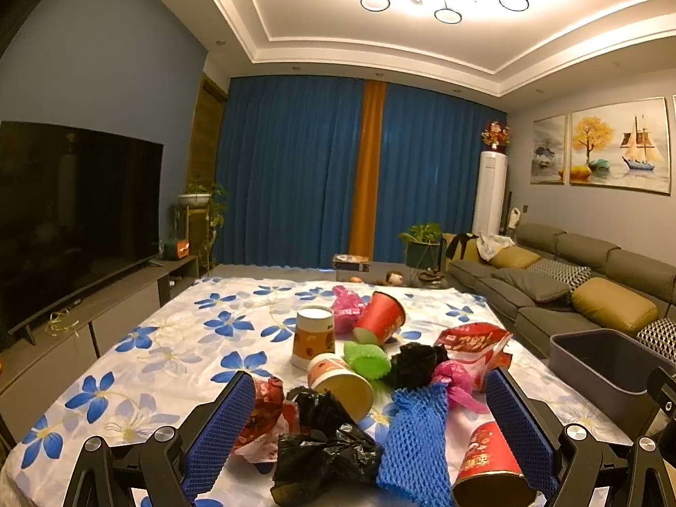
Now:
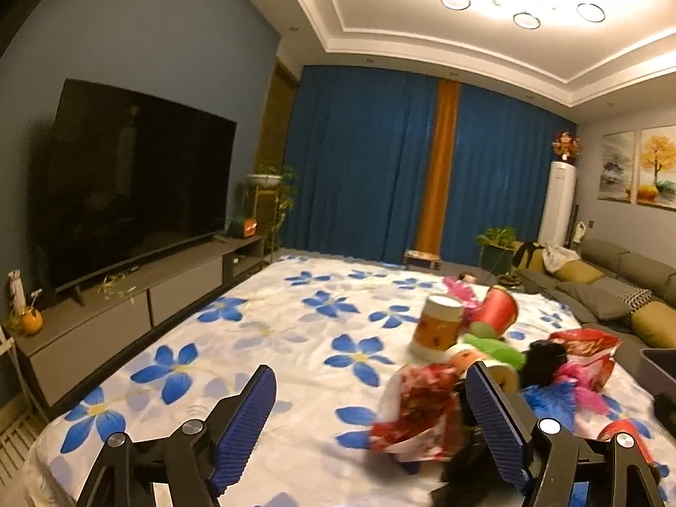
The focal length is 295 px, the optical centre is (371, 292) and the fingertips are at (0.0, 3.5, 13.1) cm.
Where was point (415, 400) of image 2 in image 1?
[255, 410]
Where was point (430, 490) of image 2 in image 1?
[270, 488]
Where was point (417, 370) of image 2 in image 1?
[258, 383]
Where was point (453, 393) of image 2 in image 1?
[295, 402]
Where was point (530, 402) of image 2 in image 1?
[395, 405]
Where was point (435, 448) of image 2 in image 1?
[277, 452]
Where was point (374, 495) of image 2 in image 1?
[231, 490]
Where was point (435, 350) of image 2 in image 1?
[308, 360]
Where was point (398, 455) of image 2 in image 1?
[244, 457]
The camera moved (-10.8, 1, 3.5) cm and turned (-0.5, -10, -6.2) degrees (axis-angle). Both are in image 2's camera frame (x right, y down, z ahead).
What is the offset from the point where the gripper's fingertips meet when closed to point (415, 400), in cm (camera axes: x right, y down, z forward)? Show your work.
In image 1: (255, 410)
Lens distortion: too large to triangulate
Depth ≈ 22.6 cm
Right of the camera ≈ 3.5 cm
Down from the camera ≈ 8.8 cm
Offset = (right, down, depth) - fingertips = (3.5, 8.8, 22.6) - (0.0, 3.5, 13.1) = (3.5, 5.3, 9.5) cm
Between the fingers? no
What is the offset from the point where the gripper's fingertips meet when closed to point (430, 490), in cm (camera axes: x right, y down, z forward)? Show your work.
In image 1: (270, 488)
Lens distortion: too large to triangulate
Depth ≈ 18.9 cm
Right of the camera ≈ 4.7 cm
Down from the camera ≈ 15.5 cm
Offset = (right, down, depth) - fingertips = (4.7, 15.5, 18.9) - (0.0, 3.5, 13.1) = (4.7, 12.0, 5.8) cm
Between the fingers? no
